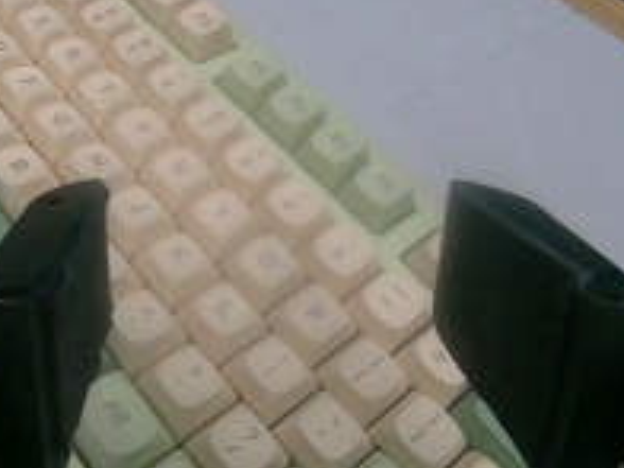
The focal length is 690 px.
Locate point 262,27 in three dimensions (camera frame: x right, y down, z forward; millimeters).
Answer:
(-23, -93, 308)

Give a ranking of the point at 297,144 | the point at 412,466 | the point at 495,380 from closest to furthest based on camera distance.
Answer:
the point at 495,380, the point at 412,466, the point at 297,144

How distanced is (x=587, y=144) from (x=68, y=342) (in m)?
0.295

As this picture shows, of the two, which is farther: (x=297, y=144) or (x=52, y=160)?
(x=297, y=144)

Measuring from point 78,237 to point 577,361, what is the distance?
0.193 ft

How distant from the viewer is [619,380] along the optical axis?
80 mm

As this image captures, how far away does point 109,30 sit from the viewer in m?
0.220

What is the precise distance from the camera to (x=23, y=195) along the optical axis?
175mm

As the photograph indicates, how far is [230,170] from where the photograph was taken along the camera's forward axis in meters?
0.199

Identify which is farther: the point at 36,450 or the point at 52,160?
the point at 52,160

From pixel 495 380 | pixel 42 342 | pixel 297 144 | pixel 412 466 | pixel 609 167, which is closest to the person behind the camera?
pixel 42 342

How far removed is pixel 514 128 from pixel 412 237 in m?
0.130

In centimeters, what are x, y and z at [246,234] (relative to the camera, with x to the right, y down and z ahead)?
(-1.8, 0.0, 18.9)

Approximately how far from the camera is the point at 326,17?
0.328 metres

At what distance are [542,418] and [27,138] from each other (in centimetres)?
16.2

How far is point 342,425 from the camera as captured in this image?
16.3 centimetres

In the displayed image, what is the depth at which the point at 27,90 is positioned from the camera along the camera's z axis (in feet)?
0.645

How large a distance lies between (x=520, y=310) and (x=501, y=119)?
243 mm

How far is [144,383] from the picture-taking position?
15.7 cm

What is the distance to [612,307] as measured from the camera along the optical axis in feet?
0.253

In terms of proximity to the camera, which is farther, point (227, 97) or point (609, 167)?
point (609, 167)

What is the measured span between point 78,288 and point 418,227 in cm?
14.4

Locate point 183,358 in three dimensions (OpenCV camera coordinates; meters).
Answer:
(-0.031, 0.029, 0.160)
